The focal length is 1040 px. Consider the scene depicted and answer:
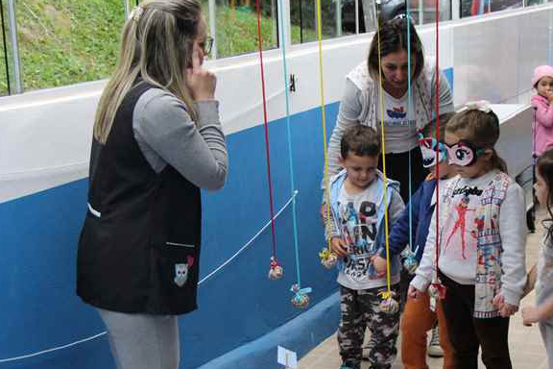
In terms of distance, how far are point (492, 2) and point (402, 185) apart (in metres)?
4.48

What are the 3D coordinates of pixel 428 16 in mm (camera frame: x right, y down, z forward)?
(1114, -1226, 7588)

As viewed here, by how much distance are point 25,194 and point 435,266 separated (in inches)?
61.5

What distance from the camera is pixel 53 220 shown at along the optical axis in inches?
147

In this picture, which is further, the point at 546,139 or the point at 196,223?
the point at 546,139

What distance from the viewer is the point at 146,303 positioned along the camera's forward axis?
10.9ft

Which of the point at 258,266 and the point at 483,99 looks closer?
the point at 258,266

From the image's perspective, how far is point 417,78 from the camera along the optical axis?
484cm

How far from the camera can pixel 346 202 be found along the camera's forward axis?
15.1ft

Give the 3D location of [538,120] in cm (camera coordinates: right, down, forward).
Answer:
(196, -48, 770)

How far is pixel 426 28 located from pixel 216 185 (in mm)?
4348

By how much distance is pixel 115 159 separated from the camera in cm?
329

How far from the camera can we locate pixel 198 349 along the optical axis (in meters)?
4.65

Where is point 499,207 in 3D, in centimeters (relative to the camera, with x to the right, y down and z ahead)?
(86, 9, 394)

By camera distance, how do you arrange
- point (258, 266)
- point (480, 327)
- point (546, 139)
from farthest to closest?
1. point (546, 139)
2. point (258, 266)
3. point (480, 327)

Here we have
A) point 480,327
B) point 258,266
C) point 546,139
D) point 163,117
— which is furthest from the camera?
point 546,139

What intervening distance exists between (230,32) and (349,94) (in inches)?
27.6

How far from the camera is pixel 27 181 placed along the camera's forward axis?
3615 millimetres

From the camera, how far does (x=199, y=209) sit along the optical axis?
3.50 m

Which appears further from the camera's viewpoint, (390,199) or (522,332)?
(522,332)

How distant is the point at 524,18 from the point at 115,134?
283 inches

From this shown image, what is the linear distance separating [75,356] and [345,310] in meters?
1.44

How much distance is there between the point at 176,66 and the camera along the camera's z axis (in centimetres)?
334
